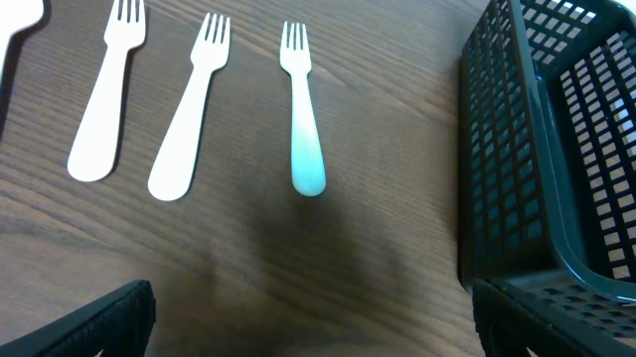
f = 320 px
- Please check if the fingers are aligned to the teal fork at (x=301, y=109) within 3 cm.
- Yes
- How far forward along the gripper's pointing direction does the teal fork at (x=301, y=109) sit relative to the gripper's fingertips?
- 17.2 cm
